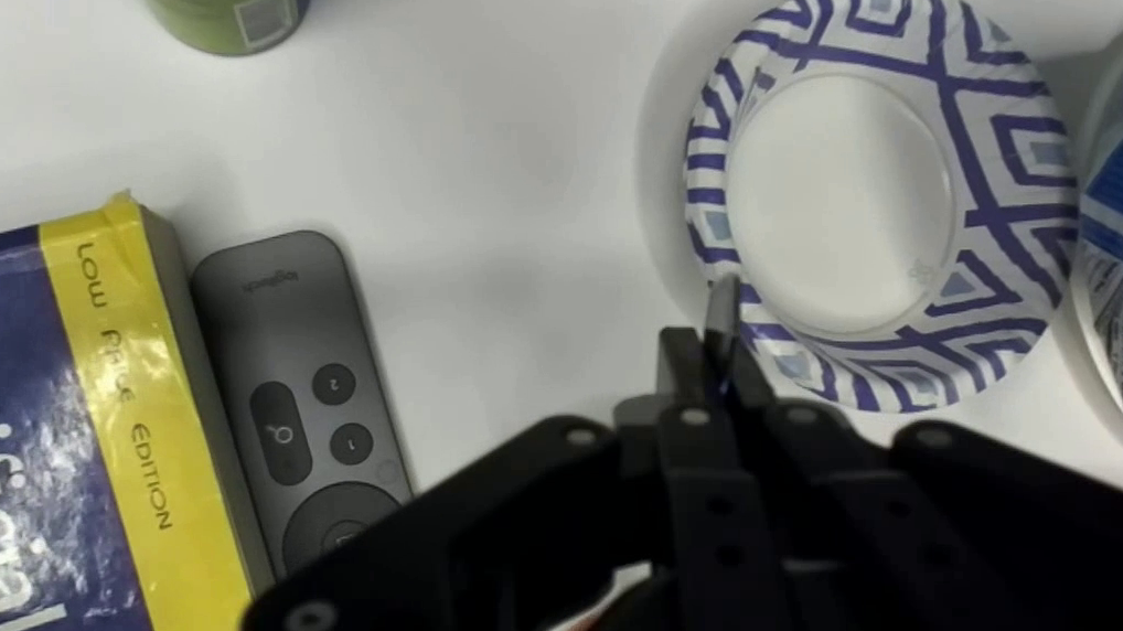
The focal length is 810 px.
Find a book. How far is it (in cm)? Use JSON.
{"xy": [53, 556], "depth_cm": 20.2}
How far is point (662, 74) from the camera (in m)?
0.293
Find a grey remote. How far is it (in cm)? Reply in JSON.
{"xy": [274, 288], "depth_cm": 25.4}
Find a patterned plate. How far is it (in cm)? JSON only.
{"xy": [886, 32], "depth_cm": 28.7}
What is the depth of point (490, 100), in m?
0.278
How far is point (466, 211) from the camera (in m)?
0.274
